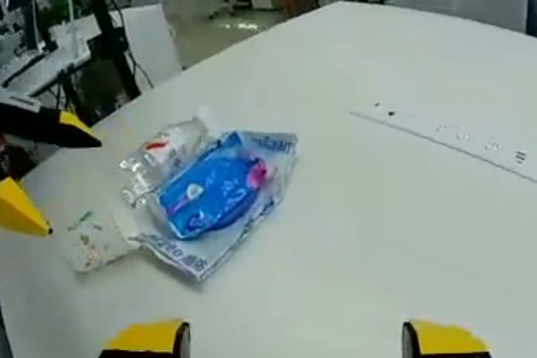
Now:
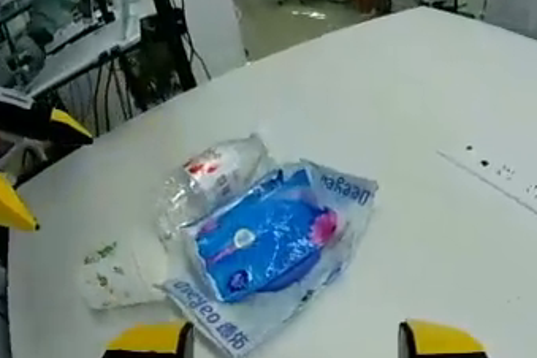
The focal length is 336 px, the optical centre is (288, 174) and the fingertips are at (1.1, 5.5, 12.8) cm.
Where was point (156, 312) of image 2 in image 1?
[131, 264]
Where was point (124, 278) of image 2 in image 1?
[103, 233]
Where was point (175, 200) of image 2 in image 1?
[137, 171]
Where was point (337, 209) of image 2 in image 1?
[265, 158]
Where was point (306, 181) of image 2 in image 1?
[239, 141]
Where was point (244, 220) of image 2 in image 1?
[193, 177]
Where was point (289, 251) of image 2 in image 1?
[231, 195]
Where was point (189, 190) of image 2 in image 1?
[147, 163]
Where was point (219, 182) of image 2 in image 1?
[171, 155]
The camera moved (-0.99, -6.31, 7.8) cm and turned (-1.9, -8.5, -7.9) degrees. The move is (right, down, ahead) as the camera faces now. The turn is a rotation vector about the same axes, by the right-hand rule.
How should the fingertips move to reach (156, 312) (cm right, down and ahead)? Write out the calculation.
Same point in image 1: (131, 264)
Lens distortion: too large to triangulate
Depth by eye ≈ 28.0 cm
Right of the camera ≈ -12.5 cm
Down from the camera ≈ 13.0 cm
From the fingertips = (right, down, depth) − fingertips = (-12.5, 13.0, 28.0) − (1.1, 5.5, 12.8) = (-13.6, 7.5, 15.2) cm
If I closed now, would that point be between the fingertips? no
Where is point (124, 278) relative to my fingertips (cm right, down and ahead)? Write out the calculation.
Same point in image 1: (103, 233)
Lens distortion: too large to triangulate
Depth by eye ≈ 25.2 cm
Right of the camera ≈ -14.0 cm
Down from the camera ≈ 8.8 cm
From the fingertips = (right, down, depth) − fingertips = (-14.0, 8.8, 25.2) − (1.1, 5.5, 12.8) = (-15.1, 3.3, 12.4) cm
If I closed now, would that point be between the fingertips? no
